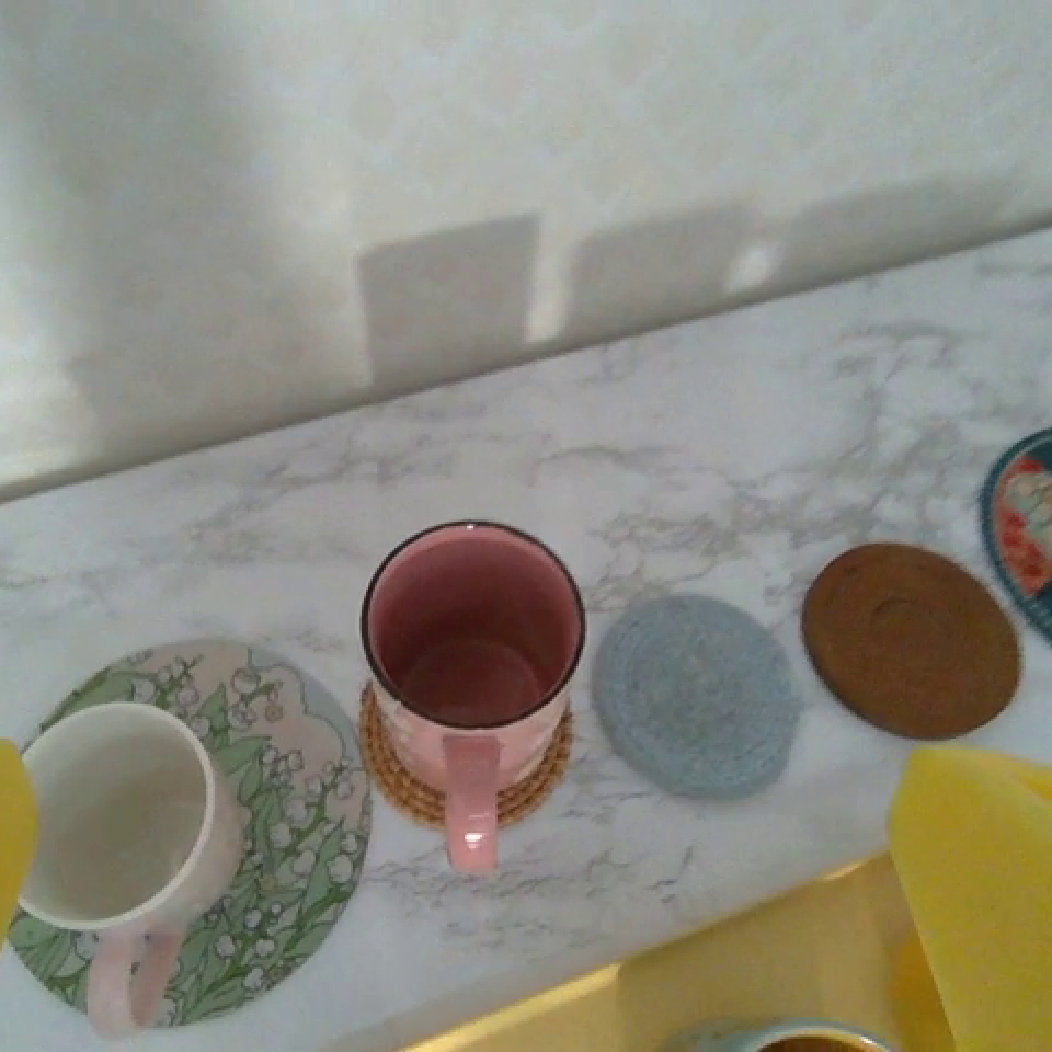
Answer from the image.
Reading the picture downward from its upper edge, which comes last, the white cup located at (117,822) or the pink cup located at (472,645)? Answer in JSON.

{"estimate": "the white cup"}

If the image were flipped only top to bottom, which side of the white cup located at (117,822) would the pink cup located at (472,645) be on, left or right? Answer in JSON.

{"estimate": "right"}

If the arm must stay on the far side of the pink cup located at (472,645) from the white cup located at (117,822), which side of the pink cup located at (472,645) should it be on, left or right? Answer in JSON.

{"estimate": "right"}

